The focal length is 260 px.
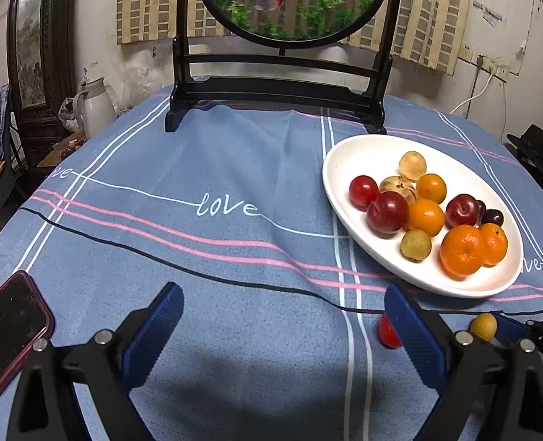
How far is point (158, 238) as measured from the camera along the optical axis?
209 millimetres

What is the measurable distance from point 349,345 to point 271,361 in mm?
52

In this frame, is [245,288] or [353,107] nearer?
[245,288]

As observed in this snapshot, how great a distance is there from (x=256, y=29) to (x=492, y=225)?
41.6 centimetres

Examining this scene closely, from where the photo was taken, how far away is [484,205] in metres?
0.224

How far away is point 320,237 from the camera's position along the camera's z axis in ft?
0.751

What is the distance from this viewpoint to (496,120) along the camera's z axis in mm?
837

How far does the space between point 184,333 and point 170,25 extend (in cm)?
111.7

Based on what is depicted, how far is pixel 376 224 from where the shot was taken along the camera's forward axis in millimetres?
210

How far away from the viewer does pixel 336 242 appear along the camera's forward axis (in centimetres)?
22.5

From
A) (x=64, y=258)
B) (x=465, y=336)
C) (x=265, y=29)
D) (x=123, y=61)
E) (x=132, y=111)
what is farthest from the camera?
(x=123, y=61)

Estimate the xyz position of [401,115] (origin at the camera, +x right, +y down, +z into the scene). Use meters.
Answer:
(0.268, -0.218, 0.454)

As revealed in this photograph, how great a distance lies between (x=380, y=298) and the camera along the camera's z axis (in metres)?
0.181

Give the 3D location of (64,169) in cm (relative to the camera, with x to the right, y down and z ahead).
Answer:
(-27.0, -6.2, 24.9)

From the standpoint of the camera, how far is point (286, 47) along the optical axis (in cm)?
33.7

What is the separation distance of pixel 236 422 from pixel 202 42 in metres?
1.181

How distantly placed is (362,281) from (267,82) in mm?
348

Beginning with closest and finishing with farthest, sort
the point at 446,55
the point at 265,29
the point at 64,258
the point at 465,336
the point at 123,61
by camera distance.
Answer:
the point at 465,336
the point at 64,258
the point at 265,29
the point at 446,55
the point at 123,61

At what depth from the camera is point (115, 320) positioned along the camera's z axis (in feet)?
0.502

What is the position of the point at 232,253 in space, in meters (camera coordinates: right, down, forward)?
(-0.032, 0.027, 0.204)

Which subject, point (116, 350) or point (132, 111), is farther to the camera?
point (132, 111)

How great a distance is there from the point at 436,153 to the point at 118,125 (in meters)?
0.491

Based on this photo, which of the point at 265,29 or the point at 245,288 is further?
the point at 265,29
